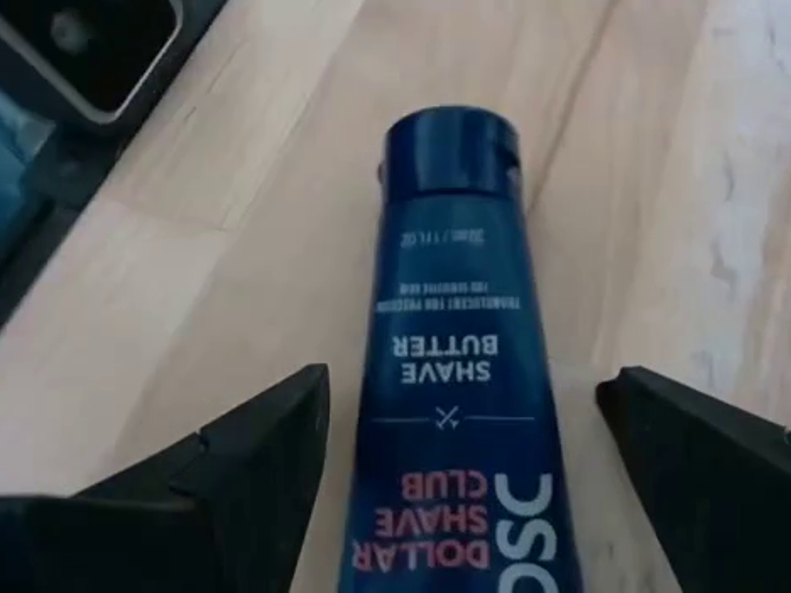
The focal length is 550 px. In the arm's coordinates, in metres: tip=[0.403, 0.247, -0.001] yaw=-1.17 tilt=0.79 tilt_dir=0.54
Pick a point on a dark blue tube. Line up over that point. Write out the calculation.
Dark blue tube: pixel (458, 509)
Going straight down, the gripper lands at: (468, 385)
Error right in the picture ≈ -0.001 m
Error up in the picture ≈ -0.023 m
Picture right, in the arm's axes = (cos(yaw), sin(yaw)) = (cos(-1.17), sin(-1.17)) = (0.390, -0.921)
Picture up, in the arm's axes = (-sin(yaw), cos(yaw)) = (0.921, 0.390)
Move = error right × picture right + error up × picture up = -0.001 × (0.390, -0.921) + (-0.023) × (0.921, 0.390) = (-0.022, -0.008) m
New position = tip + move = (0.403, 0.247) + (-0.022, -0.008) = (0.381, 0.239) m
Distance to move = √((-0.022)² + (-0.008)²) = 0.023 m
Lined up already (within 0.02 m)? 0.023 ≥ 0.02, so no
